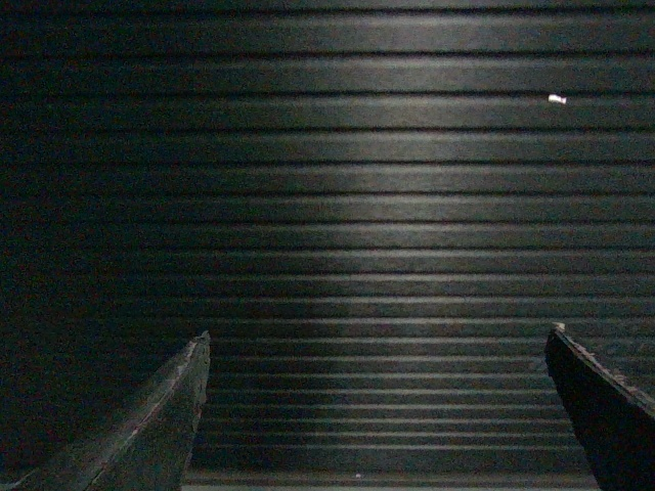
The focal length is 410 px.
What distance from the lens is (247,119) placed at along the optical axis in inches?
10.36

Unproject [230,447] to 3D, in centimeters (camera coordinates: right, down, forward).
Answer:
(-10.9, 19.9, 41.7)

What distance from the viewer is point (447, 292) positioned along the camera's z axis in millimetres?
349

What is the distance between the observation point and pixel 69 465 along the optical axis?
0.203ft

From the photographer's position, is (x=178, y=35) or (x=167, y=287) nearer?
(x=178, y=35)

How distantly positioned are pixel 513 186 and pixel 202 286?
0.850 ft

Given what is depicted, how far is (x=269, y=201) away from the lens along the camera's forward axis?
11.65 inches

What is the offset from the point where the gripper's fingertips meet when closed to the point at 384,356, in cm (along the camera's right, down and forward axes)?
(3.5, 7.3, 27.9)

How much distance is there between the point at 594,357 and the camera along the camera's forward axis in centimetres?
8.6

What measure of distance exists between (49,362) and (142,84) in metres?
0.271

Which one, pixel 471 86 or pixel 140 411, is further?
pixel 471 86

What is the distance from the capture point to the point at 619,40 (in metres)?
0.248

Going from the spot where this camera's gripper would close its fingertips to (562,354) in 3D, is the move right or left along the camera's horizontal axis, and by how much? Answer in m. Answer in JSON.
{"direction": "right", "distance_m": 0.040}

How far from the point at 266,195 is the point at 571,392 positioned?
24.2 cm

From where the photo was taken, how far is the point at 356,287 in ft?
1.106

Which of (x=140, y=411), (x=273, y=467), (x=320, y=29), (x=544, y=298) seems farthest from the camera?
(x=273, y=467)

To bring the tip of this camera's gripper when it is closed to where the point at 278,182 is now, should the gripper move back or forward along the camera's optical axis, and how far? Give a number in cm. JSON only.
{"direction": "forward", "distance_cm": 18.7}

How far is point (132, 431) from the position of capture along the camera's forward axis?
0.069m

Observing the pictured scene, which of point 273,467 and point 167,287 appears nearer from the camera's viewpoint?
point 167,287

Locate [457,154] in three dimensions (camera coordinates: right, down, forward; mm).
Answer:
(81, -67, 277)

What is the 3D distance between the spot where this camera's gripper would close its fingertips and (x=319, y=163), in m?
0.198

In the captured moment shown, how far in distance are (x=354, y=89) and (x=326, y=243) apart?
0.355ft

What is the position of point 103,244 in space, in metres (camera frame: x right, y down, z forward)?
(-0.172, -0.006, 0.300)

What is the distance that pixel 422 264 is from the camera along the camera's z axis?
0.319 m

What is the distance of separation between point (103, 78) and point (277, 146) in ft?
0.385

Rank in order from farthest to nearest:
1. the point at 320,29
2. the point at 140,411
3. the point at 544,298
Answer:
the point at 544,298 > the point at 320,29 > the point at 140,411
